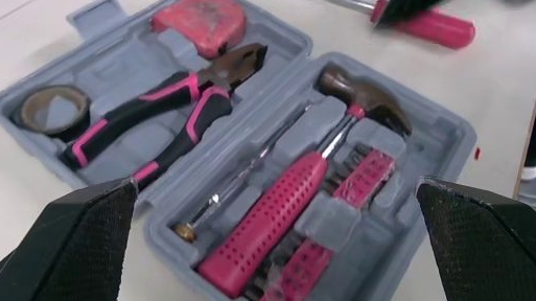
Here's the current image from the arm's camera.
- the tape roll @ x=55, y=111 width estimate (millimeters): 43
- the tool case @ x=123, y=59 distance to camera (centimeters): 29.3
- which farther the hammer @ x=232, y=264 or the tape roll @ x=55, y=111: tape roll
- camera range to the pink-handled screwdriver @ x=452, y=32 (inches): 13.5
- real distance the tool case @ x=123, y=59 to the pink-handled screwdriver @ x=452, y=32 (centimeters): 26.8
